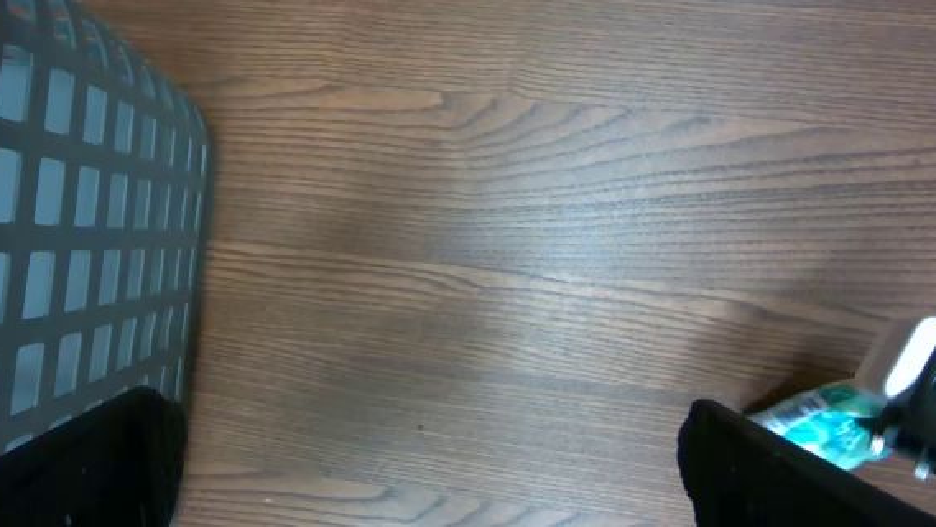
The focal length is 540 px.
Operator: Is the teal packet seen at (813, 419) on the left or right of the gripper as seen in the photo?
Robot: It's right for the teal packet seen at (813, 419).
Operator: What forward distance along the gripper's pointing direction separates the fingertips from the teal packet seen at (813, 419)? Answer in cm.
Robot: That'd be 17.3 cm.
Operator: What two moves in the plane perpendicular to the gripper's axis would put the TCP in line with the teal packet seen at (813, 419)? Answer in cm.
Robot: Shift 24.0 cm right and 17.6 cm down.
